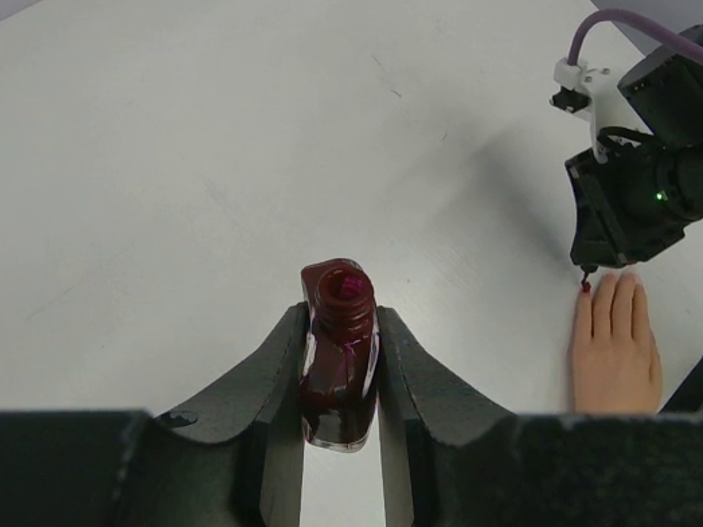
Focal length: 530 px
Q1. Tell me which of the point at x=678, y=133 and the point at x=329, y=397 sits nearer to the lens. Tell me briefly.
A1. the point at x=329, y=397

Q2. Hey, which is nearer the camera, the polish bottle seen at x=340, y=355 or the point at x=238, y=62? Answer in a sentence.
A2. The polish bottle seen at x=340, y=355 is closer.

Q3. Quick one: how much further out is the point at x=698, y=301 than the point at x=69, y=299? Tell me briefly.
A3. by 4.4 in

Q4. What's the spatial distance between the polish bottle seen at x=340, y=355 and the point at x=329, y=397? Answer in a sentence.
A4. My estimate is 0.4 in.

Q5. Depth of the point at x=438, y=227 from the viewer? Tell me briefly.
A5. Maybe 20.5 in.

